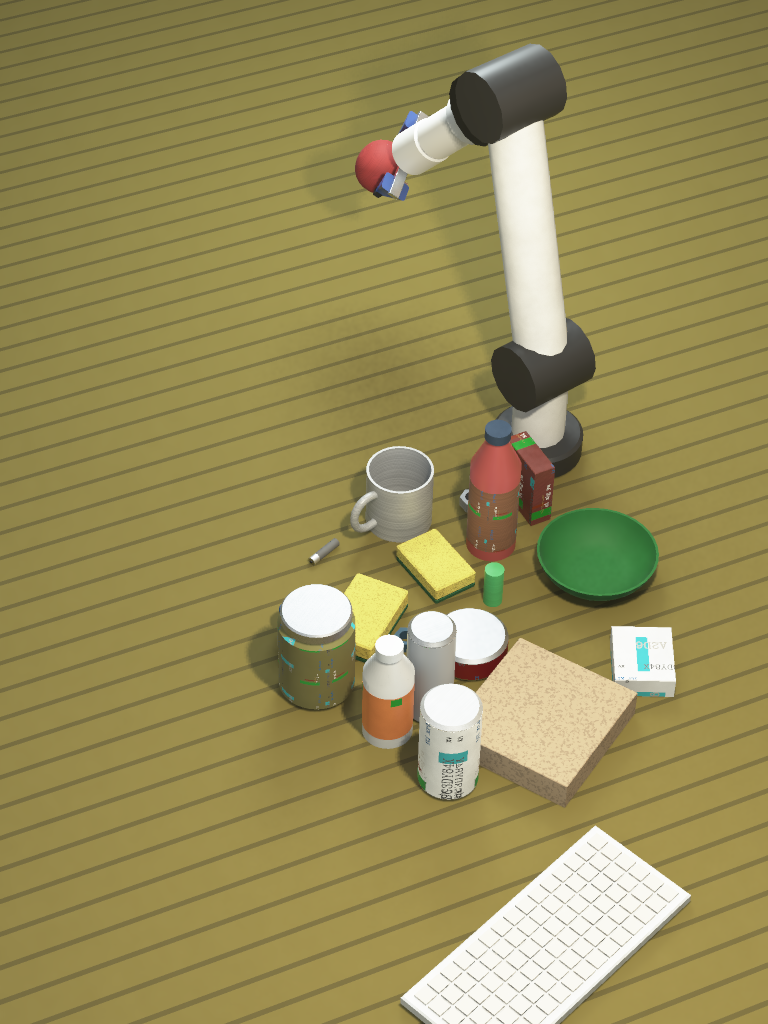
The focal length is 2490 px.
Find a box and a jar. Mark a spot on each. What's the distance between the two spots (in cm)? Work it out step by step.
Box: pixel (534, 479), depth ≈ 291.5 cm
Jar: pixel (316, 647), depth ≈ 268.8 cm
Offset across the image ≈ 31.0 cm
Depth offset = 291.5 − 268.8 = 22.7 cm
Straight-line distance = √(offset across the image² + depth offset²) = √(31.0² + 22.7²) = 38.4 cm
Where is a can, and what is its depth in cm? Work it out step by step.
Pixel: (478, 643)
Opposite edges: (456, 646), (508, 639)
Apparent span = √((508 − 456)² + (646 − 639)²) = 52 px
Actual span ≈ 5.9 cm
Depth = focal length × actual span ÷ apparent span = 2490 × 5.9 ÷ 52 = 282.5 cm
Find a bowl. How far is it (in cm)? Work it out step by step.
Pixel: (597, 553)
Opposite edges: (538, 554), (658, 554)
Apparent span = 658 − 538 = 120 px
Actual span ≈ 13.9 cm
Depth = focal length × actual span ÷ apparent span = 2490 × 13.9 ÷ 120 = 288.4 cm
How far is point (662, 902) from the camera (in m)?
2.567
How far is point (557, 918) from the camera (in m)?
2.553
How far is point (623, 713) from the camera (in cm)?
272.5
